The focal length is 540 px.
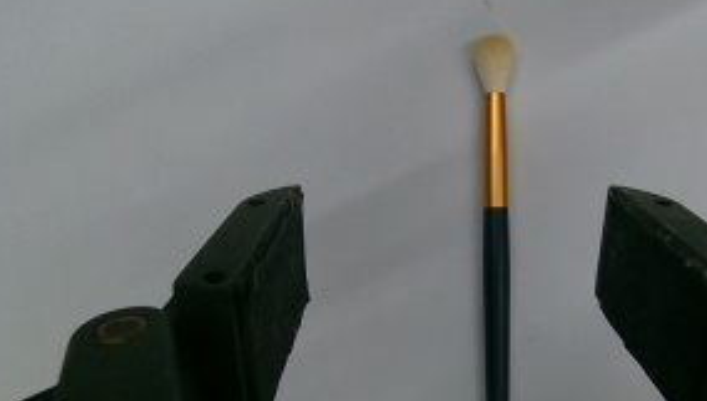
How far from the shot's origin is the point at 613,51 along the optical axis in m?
0.161

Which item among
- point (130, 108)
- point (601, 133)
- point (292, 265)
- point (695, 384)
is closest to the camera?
point (695, 384)

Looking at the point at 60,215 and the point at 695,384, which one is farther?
the point at 60,215

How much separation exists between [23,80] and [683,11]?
210mm

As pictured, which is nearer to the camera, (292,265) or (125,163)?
(292,265)

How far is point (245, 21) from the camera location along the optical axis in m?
0.178

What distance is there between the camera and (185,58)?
0.179 m

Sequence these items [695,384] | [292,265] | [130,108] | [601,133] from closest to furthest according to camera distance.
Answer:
[695,384]
[292,265]
[601,133]
[130,108]

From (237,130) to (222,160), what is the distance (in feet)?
0.034

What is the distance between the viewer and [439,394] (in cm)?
16.1

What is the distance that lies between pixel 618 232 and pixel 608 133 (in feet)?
0.258

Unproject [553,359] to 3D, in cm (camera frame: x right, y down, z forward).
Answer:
(6.1, 4.9, 15.7)

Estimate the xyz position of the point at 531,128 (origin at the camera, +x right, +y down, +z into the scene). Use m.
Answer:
(0.055, -0.022, 0.163)

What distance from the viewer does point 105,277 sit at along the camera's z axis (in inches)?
6.99

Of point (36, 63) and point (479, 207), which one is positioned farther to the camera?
point (36, 63)

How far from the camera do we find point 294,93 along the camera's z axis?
174 millimetres

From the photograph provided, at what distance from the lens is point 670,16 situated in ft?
0.523

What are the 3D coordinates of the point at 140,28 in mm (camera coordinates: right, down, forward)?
(-67, -54, 182)

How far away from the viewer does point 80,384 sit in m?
0.063

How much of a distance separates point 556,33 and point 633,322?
0.351 feet

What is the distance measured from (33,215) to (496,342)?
0.151 m

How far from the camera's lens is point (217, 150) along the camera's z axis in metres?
0.176

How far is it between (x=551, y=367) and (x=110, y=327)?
0.128m
